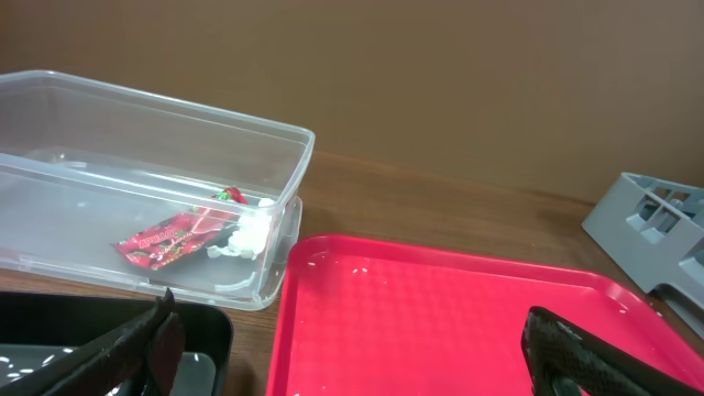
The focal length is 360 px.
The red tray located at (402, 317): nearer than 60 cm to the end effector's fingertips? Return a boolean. True
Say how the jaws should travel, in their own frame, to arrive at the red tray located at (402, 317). 4.6 cm right; 17.0 cm down; 17.6 cm forward
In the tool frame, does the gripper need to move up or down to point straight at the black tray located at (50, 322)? Down
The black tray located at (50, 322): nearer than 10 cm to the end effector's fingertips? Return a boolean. False
